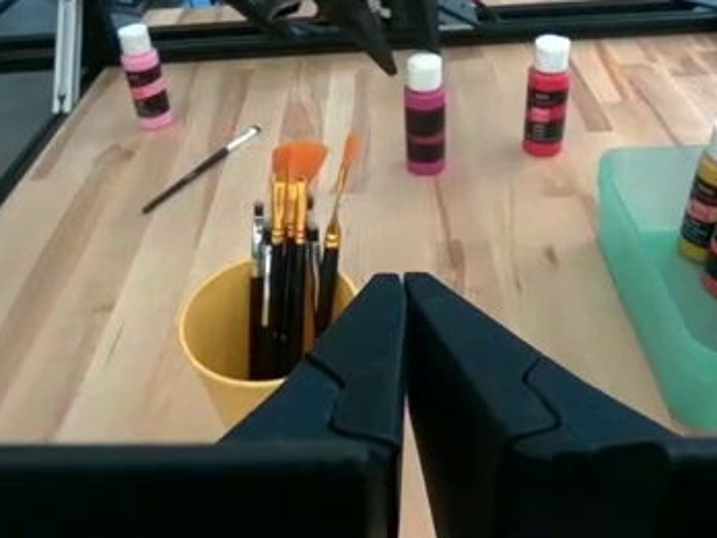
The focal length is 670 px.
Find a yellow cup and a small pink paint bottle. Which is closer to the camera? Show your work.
Yellow cup: pixel (215, 314), depth ≈ 32.2 cm
Small pink paint bottle: pixel (141, 64), depth ≈ 62.1 cm
Comparison: 32.2 < 62.1
Closer to the camera: yellow cup
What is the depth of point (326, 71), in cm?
74.0
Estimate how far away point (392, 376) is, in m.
0.07
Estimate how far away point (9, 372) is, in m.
0.41
